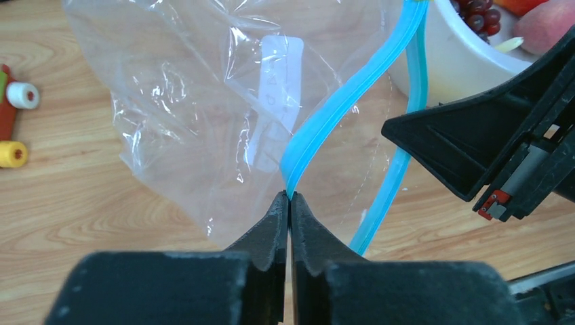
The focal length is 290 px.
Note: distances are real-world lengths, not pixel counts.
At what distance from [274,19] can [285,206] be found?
32.2 centimetres

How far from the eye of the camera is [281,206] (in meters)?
0.124

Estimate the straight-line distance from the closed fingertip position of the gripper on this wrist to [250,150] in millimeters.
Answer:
192

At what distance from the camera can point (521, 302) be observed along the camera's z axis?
356mm

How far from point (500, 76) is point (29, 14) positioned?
0.508 m

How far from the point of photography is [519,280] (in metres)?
0.364

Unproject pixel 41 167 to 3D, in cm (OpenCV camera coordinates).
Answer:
(-26.9, 0.2, 30.9)

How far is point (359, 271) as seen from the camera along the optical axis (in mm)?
34

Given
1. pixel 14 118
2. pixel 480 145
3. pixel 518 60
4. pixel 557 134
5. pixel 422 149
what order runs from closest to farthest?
pixel 557 134
pixel 480 145
pixel 422 149
pixel 518 60
pixel 14 118

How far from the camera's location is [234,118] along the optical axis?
34.0cm

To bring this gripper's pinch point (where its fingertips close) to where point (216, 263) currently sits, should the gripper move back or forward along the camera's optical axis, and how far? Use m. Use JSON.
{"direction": "back", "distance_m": 0.115}

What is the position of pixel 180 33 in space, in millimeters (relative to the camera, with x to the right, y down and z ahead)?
(-128, -151, 333)

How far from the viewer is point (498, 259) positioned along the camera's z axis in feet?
1.191

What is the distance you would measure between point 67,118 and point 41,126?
27mm

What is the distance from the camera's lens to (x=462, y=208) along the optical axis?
1.213ft

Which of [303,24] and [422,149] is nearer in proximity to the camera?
[422,149]

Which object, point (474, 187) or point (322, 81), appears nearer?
point (474, 187)

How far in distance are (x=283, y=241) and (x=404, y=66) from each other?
0.323 metres

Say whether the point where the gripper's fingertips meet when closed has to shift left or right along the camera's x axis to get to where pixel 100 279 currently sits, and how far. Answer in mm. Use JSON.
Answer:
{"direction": "left", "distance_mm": 21}

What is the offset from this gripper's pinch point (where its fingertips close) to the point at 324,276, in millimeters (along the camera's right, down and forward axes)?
(6, -3, -111)

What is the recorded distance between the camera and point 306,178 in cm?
34.9

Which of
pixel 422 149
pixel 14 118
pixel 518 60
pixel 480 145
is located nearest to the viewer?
pixel 480 145

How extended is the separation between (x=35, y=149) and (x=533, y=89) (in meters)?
0.432

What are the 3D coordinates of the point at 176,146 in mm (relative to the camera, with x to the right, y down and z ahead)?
(-130, -21, 327)

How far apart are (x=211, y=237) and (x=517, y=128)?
11.16 inches

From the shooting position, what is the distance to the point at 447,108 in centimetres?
18.0

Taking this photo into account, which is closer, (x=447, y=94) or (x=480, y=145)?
(x=480, y=145)
